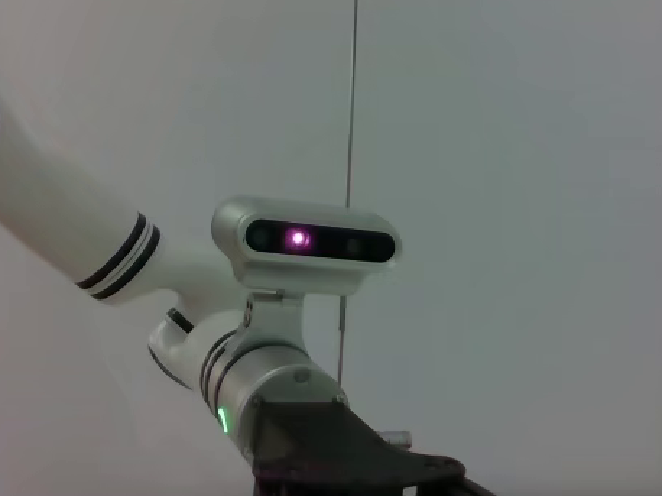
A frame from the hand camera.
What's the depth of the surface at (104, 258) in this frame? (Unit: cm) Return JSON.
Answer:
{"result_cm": 49.3}
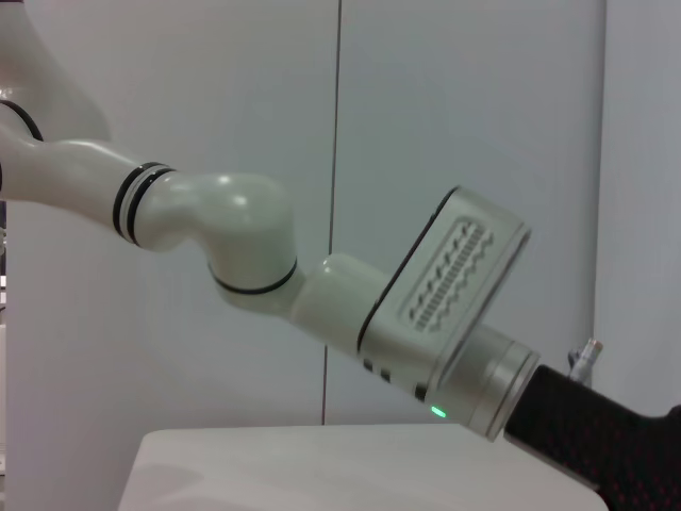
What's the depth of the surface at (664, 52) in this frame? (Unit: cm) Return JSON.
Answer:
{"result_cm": 78.9}
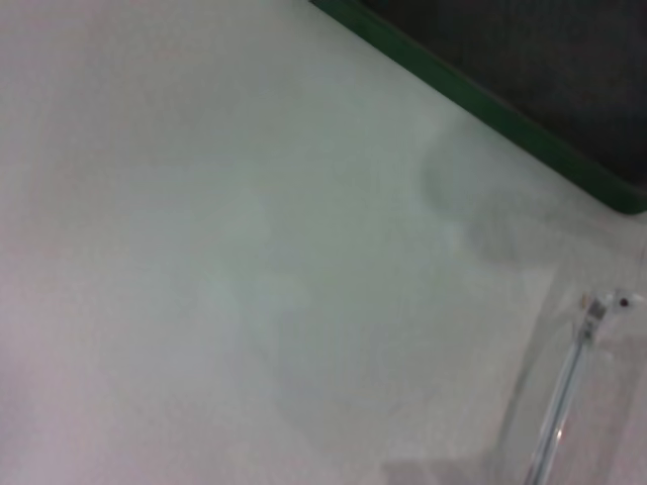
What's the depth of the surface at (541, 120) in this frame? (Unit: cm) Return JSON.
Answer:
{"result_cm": 20.7}
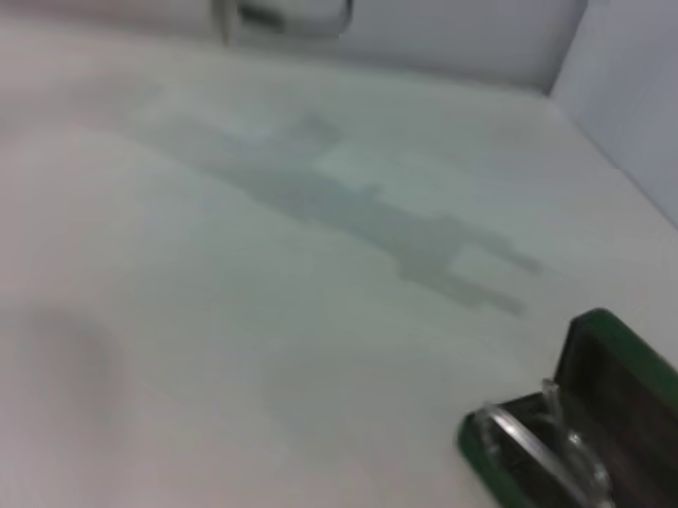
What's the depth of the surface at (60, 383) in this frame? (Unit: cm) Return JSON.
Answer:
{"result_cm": 30.7}
